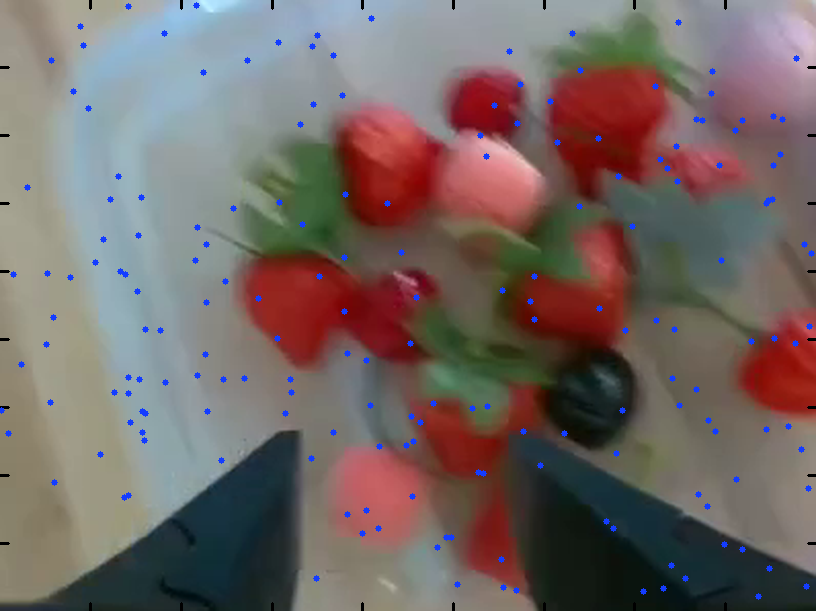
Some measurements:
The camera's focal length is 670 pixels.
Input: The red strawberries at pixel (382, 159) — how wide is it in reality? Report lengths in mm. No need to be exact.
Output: It measures about 25 mm.
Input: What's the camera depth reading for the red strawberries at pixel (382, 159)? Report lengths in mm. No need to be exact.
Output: It's 171 mm away.
